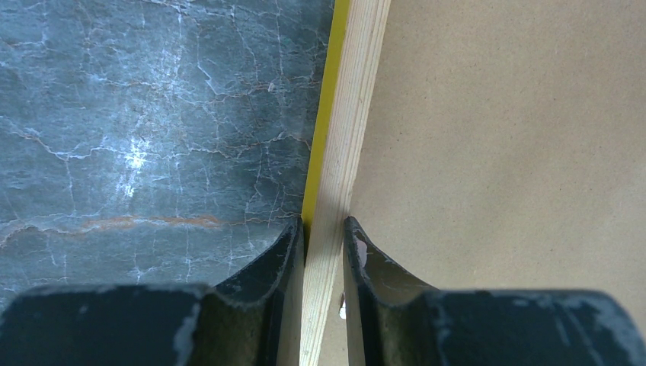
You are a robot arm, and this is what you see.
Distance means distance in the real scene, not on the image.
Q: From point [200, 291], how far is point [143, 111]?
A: I get 0.112 meters.
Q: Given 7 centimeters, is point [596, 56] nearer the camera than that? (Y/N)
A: N.
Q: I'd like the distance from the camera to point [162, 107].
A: It's 0.125 meters away.
